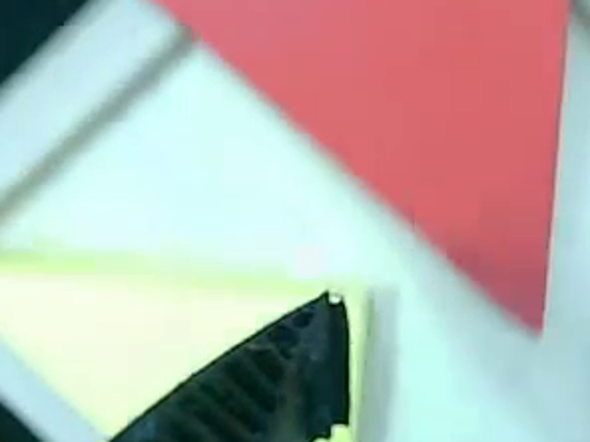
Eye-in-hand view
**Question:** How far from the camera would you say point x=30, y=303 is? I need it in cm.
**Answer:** 15.8 centimeters.

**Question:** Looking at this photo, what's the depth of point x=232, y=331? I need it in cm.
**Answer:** 15.7 centimeters.

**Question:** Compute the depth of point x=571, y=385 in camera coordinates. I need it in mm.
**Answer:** 153 millimeters.

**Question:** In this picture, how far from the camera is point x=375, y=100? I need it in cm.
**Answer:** 13.4 centimeters.

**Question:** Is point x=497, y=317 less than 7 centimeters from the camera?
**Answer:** No.

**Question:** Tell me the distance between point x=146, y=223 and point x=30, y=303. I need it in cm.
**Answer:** 2.5 centimeters.

